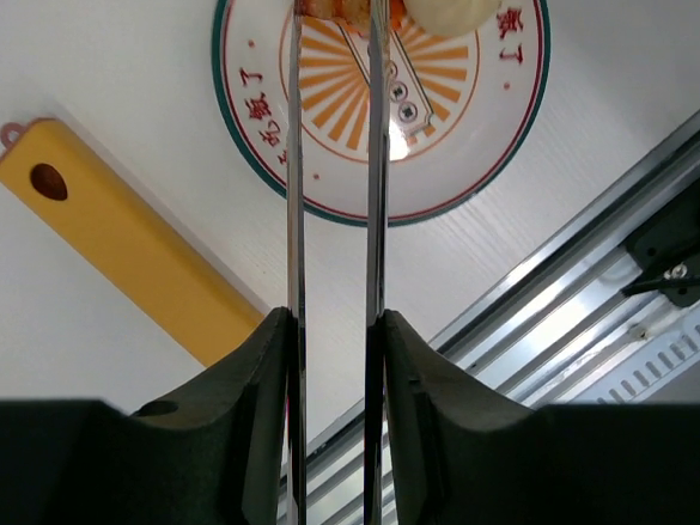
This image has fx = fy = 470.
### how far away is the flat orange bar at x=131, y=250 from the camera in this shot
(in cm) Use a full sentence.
The flat orange bar at x=131, y=250 lies at roughly 30.4 cm from the camera.

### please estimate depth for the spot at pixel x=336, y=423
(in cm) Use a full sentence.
Seen from the camera, the spot at pixel x=336, y=423 lies at a depth of 37.4 cm.

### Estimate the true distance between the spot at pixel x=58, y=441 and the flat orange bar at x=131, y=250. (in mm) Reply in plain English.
Straight-line distance, the spot at pixel x=58, y=441 to the flat orange bar at x=131, y=250: 300 mm.

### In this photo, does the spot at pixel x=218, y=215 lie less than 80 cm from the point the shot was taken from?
Yep

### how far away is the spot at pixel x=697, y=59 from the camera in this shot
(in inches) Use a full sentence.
In camera coordinates, the spot at pixel x=697, y=59 has a depth of 11.7 in.

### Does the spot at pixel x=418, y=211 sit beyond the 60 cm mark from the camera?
Nope

